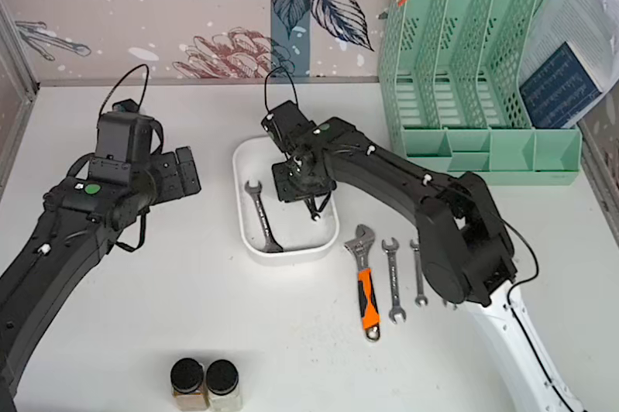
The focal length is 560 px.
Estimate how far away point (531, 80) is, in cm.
111.1
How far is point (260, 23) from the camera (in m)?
1.19
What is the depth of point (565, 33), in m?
1.05
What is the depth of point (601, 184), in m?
1.09
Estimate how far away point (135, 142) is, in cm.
65.8
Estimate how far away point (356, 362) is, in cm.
85.3
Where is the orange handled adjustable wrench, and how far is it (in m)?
(366, 285), 0.923 m
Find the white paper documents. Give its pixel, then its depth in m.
(578, 7), 1.005 m
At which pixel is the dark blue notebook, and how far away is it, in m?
(560, 87), 1.042 m
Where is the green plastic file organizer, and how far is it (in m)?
(457, 108), 1.182 m
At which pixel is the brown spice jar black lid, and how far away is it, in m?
(187, 375), 0.750 m
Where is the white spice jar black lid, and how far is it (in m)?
(223, 392), 0.736 m
